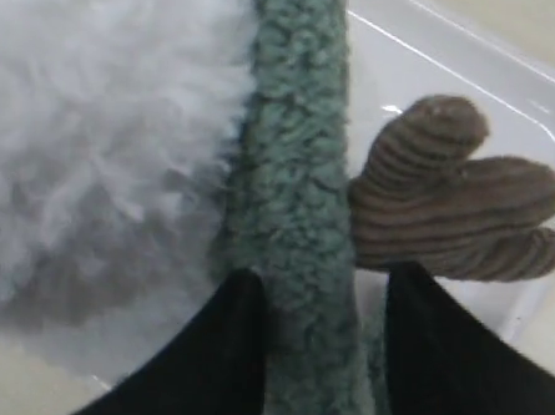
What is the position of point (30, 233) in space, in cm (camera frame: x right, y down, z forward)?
(-3.9, 0.4, 9.9)

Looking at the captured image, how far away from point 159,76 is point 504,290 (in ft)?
0.62

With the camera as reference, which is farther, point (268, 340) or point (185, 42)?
point (268, 340)

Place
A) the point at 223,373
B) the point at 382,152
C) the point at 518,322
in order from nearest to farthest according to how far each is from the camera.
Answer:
the point at 223,373 → the point at 382,152 → the point at 518,322

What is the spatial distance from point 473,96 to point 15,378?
0.721 feet

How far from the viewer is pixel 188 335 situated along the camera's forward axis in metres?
0.09

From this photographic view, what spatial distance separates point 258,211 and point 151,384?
0.125 feet

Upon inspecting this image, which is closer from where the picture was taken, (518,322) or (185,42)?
(185,42)

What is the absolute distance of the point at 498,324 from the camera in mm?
240

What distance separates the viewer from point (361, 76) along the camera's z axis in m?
0.27

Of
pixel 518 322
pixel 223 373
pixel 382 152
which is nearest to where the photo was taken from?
pixel 223 373

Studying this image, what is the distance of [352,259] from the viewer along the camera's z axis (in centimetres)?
11.2

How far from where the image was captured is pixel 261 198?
107mm

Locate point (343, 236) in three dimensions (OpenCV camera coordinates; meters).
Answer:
(0.012, 0.005, 0.108)

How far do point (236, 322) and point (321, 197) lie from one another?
2.6cm

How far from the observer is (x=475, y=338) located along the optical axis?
8.7cm

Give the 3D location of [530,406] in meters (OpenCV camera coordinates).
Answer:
(0.027, 0.022, 0.068)

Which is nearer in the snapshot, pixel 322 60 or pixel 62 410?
pixel 322 60

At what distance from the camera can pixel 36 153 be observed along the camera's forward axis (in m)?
0.09

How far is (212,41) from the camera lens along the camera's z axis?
0.320ft

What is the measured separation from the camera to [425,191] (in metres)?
0.11

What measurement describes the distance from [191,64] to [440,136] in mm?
43

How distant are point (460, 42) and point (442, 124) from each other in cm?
17.7
